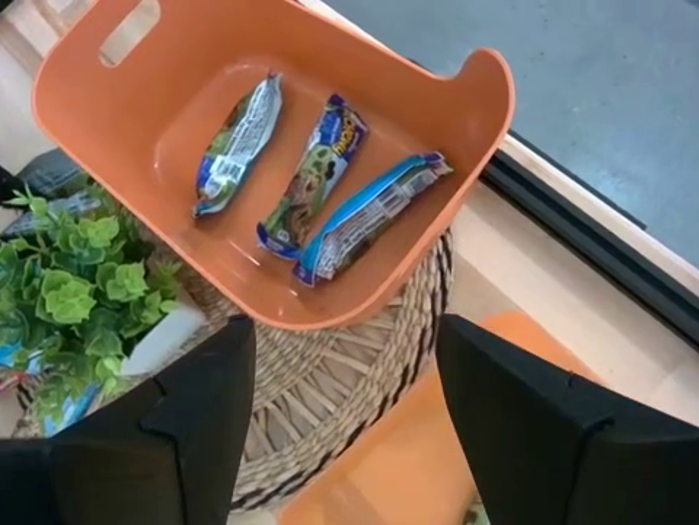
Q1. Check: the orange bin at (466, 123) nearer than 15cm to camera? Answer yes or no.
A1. No

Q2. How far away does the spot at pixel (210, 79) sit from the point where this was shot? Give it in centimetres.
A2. Approximately 39.9cm

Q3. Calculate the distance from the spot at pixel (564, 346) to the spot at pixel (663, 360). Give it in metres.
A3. Approximately 0.058m

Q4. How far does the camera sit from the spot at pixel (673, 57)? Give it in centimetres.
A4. Approximately 128.2cm

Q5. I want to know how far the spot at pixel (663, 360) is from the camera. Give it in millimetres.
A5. Approximately 307mm

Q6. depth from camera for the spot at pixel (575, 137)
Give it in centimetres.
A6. Approximately 126.1cm

